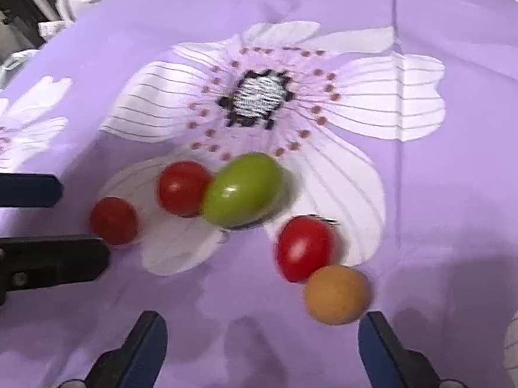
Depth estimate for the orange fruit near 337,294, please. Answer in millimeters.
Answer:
Roughly 141 mm.
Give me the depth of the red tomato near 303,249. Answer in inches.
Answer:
It's 6.1 in away.
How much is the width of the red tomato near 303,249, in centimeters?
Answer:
Just about 2.8 cm.
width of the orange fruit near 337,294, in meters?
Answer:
Probably around 0.028 m.
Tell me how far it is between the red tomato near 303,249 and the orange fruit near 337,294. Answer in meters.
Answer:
About 0.025 m.
